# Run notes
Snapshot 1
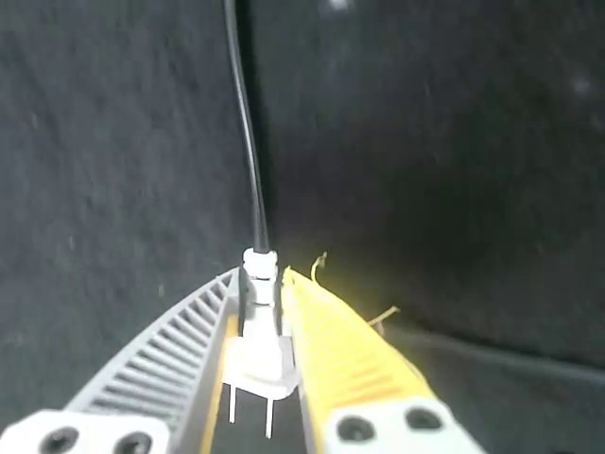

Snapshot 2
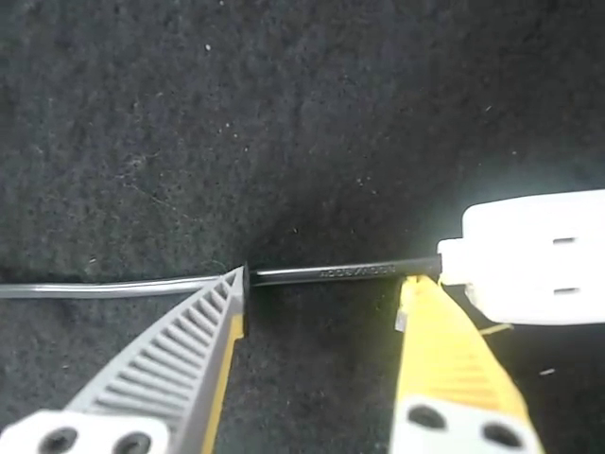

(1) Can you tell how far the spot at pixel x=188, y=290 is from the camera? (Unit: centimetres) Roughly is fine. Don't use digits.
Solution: Twelve centimetres.
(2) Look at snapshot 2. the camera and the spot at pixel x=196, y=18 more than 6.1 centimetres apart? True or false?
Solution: True.
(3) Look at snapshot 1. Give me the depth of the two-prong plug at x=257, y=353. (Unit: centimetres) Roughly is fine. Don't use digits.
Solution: Thirteen centimetres.
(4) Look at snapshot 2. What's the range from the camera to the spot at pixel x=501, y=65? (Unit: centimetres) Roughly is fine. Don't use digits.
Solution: Eleven centimetres.
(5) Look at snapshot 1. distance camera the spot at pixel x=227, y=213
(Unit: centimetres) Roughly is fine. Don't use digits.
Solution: Twelve centimetres.
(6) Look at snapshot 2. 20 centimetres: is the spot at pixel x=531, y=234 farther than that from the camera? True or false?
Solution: False.
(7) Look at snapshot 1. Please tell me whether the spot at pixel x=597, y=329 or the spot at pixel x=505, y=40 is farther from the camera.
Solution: The spot at pixel x=597, y=329.
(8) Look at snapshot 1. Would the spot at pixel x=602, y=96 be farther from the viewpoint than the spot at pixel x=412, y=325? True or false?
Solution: False.
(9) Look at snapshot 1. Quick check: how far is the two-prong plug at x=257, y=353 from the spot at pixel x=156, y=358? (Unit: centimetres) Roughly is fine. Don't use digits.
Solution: Four centimetres.
